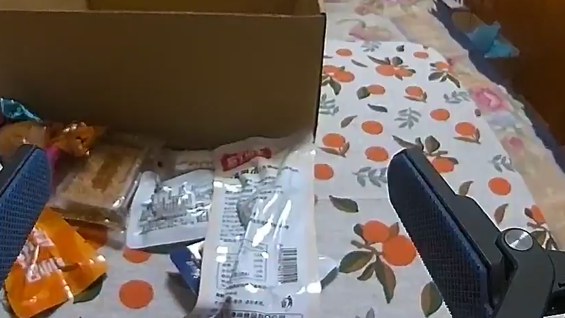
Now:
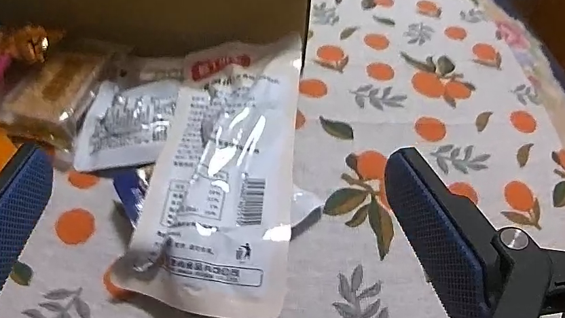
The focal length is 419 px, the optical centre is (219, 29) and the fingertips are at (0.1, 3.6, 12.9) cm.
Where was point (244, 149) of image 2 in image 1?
[277, 226]
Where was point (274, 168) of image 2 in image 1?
[302, 239]
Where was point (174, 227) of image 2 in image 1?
[230, 288]
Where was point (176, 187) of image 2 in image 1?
[226, 258]
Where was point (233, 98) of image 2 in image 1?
[263, 185]
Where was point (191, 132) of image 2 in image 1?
[229, 214]
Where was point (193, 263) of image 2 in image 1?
[250, 313]
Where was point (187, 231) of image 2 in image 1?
[241, 290]
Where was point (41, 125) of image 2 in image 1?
[94, 210]
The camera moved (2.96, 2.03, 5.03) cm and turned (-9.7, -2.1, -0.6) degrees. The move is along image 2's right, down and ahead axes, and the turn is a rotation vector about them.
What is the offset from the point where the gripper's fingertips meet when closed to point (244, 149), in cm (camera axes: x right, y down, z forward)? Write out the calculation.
Same point in image 1: (277, 226)
Lens distortion: too large to triangulate
Depth ≈ 18.6 cm
Right of the camera ≈ 1.1 cm
Down from the camera ≈ 5.5 cm
From the fingertips = (right, down, depth) − fingertips = (1.1, 5.5, 18.6) − (0.1, 3.6, 12.9) = (1.0, 1.9, 5.7) cm
If I closed now, would that point be between the fingertips? no
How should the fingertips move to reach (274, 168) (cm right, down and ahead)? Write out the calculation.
Same point in image 1: (302, 239)
Lens distortion: too large to triangulate
Depth ≈ 17.7 cm
Right of the camera ≈ 2.4 cm
Down from the camera ≈ 6.1 cm
From the fingertips = (right, down, depth) − fingertips = (2.4, 6.1, 17.7) − (0.1, 3.6, 12.9) = (2.3, 2.5, 4.8) cm
If I closed now, would that point be between the fingertips? no
